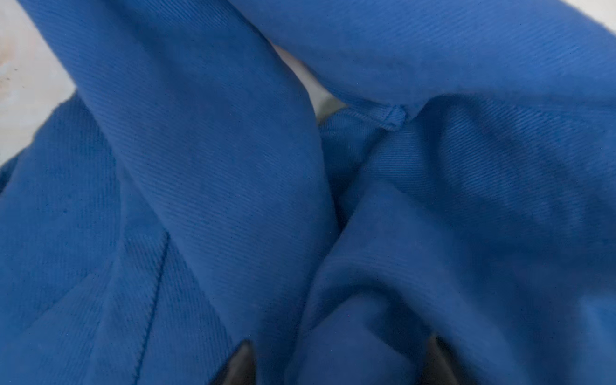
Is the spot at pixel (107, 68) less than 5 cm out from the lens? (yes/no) No.
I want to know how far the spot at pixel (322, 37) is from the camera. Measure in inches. 3.9 in.
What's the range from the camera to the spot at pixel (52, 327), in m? 0.127 m.
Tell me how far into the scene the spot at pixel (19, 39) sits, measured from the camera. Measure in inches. 7.6 in.
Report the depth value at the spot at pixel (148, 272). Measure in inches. 5.0 in.
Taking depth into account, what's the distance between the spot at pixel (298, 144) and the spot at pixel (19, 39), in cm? 18.4 cm.
